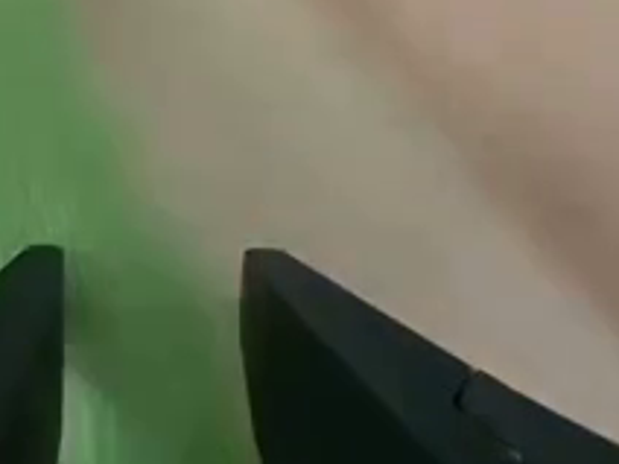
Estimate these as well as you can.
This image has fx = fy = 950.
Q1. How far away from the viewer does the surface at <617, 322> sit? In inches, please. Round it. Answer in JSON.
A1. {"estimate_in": 6}

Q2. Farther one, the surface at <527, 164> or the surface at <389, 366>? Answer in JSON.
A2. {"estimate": "surface at <527, 164>"}

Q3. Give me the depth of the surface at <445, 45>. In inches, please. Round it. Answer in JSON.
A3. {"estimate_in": 7}

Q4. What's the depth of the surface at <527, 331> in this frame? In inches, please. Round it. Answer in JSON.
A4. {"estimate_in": 6}

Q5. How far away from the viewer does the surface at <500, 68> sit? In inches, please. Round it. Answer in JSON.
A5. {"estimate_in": 7}

